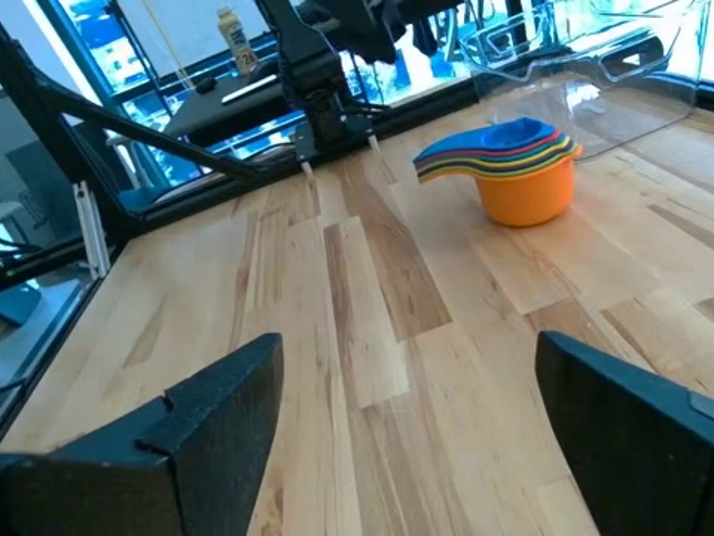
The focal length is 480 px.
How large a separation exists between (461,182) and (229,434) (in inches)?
19.18

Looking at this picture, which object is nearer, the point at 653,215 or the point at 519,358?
the point at 519,358

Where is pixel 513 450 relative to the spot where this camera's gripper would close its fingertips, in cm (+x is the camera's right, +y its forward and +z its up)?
(7.0, 14.3, -7.8)

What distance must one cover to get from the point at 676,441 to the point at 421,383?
25.5 cm

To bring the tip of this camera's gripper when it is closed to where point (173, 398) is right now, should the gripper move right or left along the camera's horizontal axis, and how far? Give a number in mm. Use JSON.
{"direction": "left", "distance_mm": 41}

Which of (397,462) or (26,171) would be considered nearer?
(397,462)

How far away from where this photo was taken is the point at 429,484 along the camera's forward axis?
0.253m

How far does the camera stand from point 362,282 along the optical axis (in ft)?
1.427

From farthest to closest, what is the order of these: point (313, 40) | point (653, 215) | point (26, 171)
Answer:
1. point (26, 171)
2. point (313, 40)
3. point (653, 215)

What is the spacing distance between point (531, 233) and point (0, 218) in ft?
6.162

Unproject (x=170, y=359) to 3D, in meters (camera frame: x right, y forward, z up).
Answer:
(-0.171, 0.443, -0.084)

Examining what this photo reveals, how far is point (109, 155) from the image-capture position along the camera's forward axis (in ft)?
2.505

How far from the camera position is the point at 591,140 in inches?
18.90

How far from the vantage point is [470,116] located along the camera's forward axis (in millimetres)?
687

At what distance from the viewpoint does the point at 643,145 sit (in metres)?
0.456

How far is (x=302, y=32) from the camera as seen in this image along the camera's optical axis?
658 millimetres

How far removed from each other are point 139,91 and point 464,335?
387.2cm

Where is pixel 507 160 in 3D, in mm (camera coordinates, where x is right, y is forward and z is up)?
(122, 384, 87)

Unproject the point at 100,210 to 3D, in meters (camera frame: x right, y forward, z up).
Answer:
(-0.391, 0.740, 0.087)

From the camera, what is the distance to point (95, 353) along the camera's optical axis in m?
0.501

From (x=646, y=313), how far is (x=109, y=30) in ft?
12.953

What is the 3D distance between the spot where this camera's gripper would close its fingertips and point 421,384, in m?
0.214

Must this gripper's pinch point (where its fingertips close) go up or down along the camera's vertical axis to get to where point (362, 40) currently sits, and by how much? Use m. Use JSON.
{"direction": "up", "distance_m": 0.225}

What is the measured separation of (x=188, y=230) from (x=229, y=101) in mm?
510

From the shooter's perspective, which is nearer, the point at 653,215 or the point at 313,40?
the point at 653,215

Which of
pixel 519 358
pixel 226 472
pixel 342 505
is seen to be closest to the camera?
pixel 226 472

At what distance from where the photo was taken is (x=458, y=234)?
1.451ft
